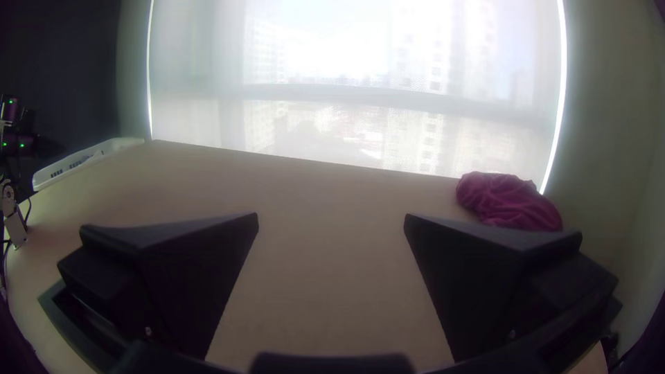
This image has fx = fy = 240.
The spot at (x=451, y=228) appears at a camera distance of 2.7 inches.
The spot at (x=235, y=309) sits 7.4 inches from the camera.
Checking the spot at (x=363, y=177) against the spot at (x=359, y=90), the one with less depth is the spot at (x=363, y=177).
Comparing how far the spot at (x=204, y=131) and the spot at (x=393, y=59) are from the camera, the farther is the spot at (x=204, y=131).
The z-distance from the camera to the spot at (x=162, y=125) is 40.7 inches.
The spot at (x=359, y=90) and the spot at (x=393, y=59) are 5.9 inches apart.
